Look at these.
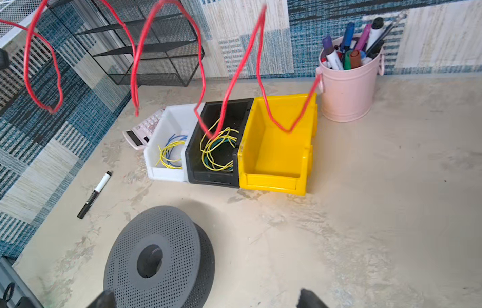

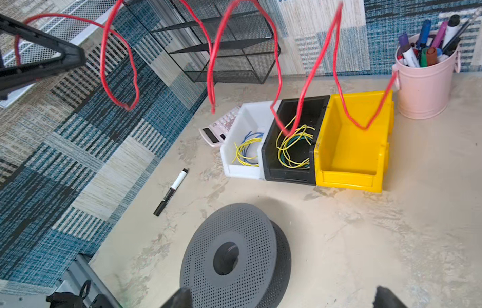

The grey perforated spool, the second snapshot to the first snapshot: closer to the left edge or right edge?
left edge
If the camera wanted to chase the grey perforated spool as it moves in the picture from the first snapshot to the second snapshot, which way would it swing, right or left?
right
